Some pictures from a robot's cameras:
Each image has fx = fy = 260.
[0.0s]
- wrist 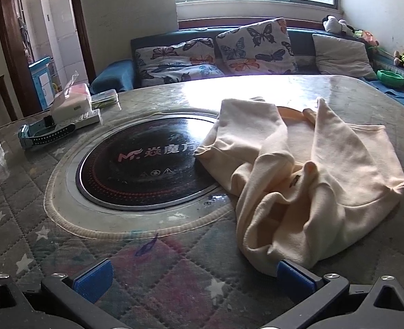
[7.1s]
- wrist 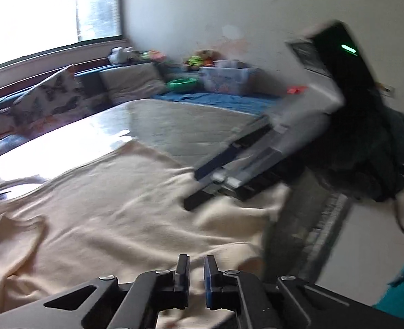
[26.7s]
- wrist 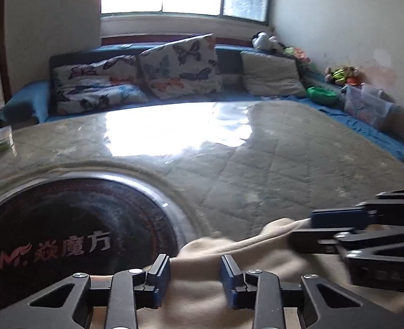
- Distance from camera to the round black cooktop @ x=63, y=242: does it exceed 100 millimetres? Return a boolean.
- True
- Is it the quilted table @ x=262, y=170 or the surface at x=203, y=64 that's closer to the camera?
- The quilted table @ x=262, y=170.
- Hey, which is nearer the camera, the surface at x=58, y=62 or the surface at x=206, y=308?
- The surface at x=206, y=308.
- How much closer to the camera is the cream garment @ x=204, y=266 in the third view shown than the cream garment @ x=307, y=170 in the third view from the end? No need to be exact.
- 50 millimetres.
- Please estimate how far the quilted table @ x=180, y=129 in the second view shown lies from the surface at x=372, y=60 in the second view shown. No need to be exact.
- 1839 millimetres.
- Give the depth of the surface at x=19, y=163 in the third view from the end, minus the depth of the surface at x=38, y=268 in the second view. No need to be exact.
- 180 millimetres.
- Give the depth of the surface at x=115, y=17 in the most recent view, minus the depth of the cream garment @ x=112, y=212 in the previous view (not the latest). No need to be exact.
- 1828 millimetres.
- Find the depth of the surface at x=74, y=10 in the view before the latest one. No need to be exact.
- 2412 millimetres.
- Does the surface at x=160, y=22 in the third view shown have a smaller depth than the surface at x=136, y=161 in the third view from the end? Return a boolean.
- False
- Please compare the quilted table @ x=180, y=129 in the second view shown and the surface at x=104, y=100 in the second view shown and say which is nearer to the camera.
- The quilted table @ x=180, y=129 in the second view shown.
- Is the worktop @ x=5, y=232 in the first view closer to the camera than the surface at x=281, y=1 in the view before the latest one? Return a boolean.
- True
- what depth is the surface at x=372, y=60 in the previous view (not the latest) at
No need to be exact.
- 1531 millimetres.
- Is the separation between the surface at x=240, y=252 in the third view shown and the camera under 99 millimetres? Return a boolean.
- False
